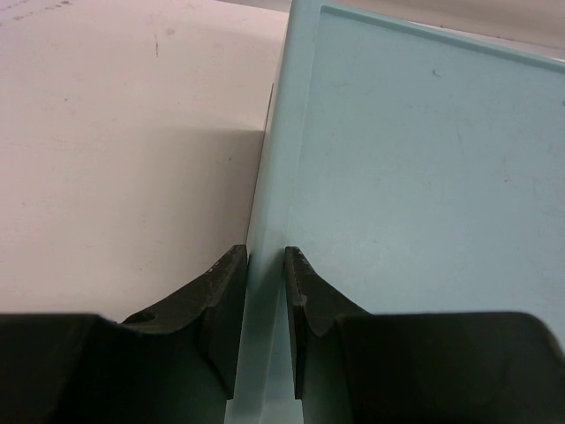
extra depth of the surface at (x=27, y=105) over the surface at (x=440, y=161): 11.4 centimeters.
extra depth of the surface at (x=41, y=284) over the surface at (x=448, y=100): 8.1 centimeters.
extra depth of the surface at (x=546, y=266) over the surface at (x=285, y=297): 4.6 centimeters.
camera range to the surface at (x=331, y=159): 17.9 centimeters.
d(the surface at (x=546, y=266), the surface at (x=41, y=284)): 36.0 centimeters.
